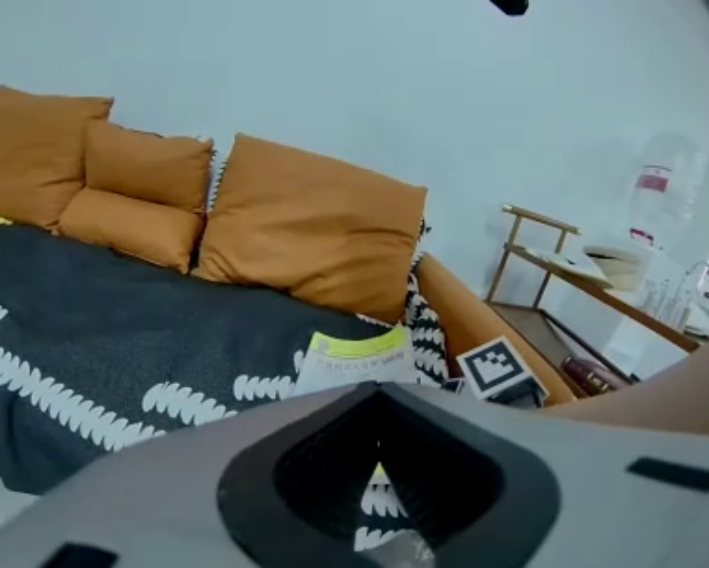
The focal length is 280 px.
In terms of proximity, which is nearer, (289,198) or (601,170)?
(289,198)

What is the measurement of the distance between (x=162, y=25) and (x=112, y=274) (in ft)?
2.346

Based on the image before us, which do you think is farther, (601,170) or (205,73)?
(601,170)

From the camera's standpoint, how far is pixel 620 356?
853 millimetres

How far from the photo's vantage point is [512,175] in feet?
2.798

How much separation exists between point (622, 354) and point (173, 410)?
139.3 centimetres

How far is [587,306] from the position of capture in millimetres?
1007

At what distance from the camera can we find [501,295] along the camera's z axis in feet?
3.411

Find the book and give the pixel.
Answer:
(354, 354)

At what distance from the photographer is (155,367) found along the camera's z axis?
0.361 m

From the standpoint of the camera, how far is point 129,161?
1.784 feet

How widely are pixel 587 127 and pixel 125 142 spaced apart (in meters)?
1.538

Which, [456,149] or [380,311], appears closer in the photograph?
[380,311]

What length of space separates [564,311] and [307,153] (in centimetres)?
129.2

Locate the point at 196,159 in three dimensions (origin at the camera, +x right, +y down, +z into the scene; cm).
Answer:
(-38.7, -29.0, 58.8)

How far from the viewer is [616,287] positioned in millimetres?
561

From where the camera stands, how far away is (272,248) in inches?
24.64

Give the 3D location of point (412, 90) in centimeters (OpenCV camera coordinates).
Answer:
(16.9, -57.2, 70.2)
